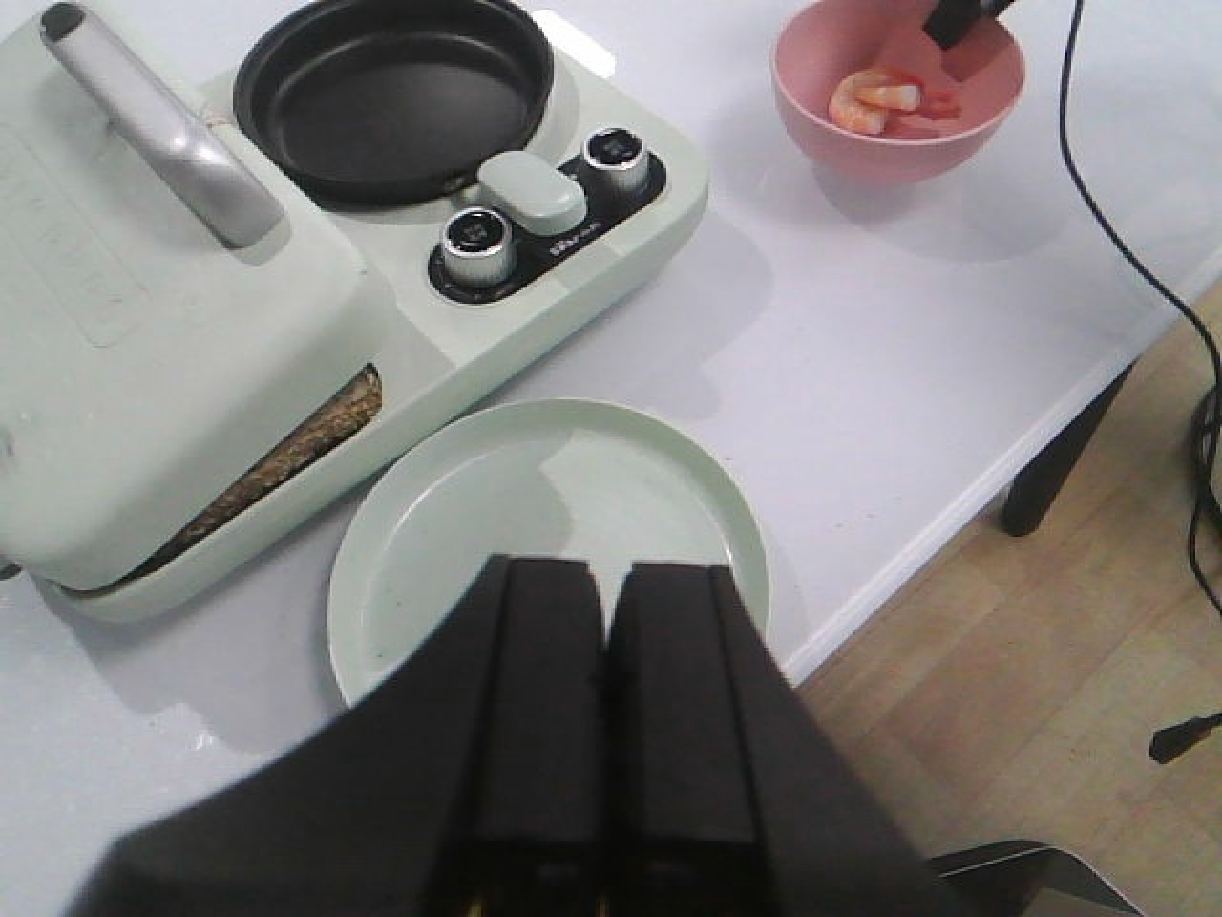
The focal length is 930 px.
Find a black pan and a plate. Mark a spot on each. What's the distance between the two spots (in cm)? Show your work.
Black pan: at (379, 100), depth ≈ 51.5 cm
Plate: at (592, 482), depth ≈ 43.2 cm
Offset across the image ≈ 23.5 cm
Depth offset = 51.5 - 43.2 = 8.3 cm
Distance = √(offset across the image² + depth offset²) = √(23.5² + 8.3²) = 24.9 cm
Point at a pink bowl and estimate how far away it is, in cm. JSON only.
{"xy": [833, 39], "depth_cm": 54.9}
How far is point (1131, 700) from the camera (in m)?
1.163
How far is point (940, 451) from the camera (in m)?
0.442
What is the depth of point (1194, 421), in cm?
137.5
